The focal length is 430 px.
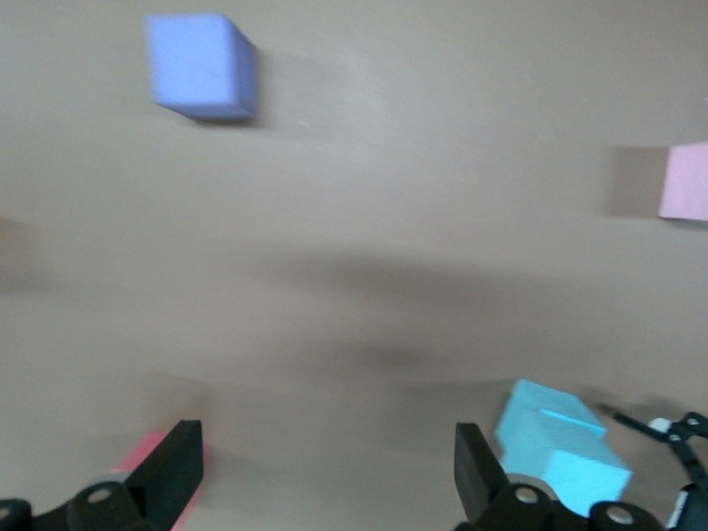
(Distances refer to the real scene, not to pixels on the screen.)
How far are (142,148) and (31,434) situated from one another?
0.317m

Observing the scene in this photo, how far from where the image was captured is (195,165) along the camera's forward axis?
377 mm

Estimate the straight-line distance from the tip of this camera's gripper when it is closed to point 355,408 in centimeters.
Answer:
26.6

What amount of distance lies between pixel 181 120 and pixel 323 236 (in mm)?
158

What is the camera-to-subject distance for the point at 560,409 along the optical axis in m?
0.357

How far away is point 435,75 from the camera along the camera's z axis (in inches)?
14.04

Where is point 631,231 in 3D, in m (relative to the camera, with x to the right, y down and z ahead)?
(0.243, -0.034, 0.377)

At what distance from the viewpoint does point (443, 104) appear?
14.22 inches

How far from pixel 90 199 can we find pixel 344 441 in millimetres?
332

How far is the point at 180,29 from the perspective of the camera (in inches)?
11.77

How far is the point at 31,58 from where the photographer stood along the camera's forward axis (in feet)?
1.193

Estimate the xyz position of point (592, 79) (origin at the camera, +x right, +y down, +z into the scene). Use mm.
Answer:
(195, -159, 353)

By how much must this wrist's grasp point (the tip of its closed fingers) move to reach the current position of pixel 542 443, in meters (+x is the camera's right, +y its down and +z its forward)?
(0.147, 0.065, 0.149)

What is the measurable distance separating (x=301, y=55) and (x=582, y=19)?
231 mm

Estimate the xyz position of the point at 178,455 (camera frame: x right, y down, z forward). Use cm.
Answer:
(-5.4, 5.6, 12.9)

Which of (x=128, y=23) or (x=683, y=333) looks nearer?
(x=128, y=23)

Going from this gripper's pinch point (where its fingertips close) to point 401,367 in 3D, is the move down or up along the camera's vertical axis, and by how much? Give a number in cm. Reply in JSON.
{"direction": "down", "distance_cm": 3.1}

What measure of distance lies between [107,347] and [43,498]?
0.191 metres

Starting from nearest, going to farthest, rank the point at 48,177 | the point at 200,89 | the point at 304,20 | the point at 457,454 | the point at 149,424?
the point at 457,454 → the point at 200,89 → the point at 304,20 → the point at 48,177 → the point at 149,424

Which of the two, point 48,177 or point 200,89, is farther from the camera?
point 48,177

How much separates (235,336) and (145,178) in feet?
0.541

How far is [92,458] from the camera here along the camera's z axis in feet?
1.443

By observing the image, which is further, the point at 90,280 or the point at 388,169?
the point at 90,280

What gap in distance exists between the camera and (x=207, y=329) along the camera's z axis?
1.338 feet

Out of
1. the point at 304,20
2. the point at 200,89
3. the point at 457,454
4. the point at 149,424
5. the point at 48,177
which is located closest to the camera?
the point at 457,454

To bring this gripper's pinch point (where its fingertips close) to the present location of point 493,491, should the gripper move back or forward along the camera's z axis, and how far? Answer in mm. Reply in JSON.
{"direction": "back", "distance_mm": 52}

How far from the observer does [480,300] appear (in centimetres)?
39.4
